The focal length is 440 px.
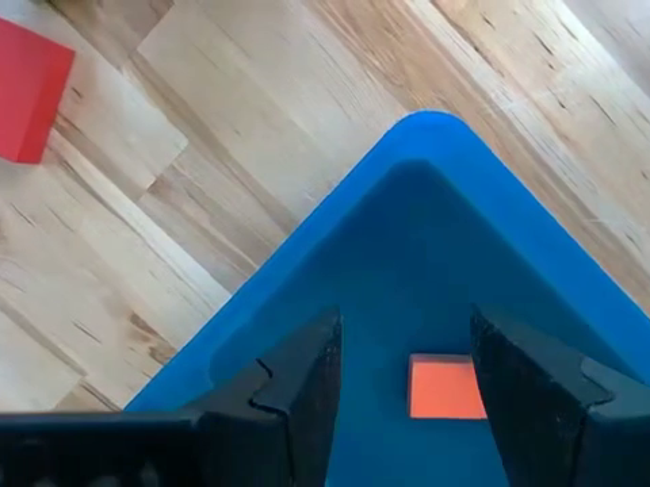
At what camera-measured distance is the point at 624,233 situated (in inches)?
8.60

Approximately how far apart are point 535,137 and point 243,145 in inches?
5.93

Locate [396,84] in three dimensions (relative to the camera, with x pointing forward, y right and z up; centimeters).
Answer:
(22.0, 3.6, 8.0)

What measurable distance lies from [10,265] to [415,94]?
0.232 metres

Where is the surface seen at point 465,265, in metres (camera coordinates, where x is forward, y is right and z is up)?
(0.230, 0.075, -0.012)

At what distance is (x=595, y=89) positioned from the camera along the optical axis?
0.211m

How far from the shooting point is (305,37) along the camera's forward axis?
8.71 inches

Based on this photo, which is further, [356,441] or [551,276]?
[356,441]

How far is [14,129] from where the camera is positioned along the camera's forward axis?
0.225 m

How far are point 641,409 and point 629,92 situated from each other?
21.8cm

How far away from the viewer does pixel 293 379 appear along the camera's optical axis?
6.8 cm

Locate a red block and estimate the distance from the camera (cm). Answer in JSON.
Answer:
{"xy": [16, 89], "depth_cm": 22.2}

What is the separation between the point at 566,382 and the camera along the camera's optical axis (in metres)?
0.063

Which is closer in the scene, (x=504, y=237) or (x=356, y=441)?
(x=504, y=237)

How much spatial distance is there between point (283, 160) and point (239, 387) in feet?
0.579

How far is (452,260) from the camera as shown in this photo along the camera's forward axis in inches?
9.06

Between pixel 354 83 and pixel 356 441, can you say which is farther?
pixel 356 441

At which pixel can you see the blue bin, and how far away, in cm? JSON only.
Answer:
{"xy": [429, 244], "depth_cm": 23.0}

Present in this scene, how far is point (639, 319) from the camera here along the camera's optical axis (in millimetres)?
218
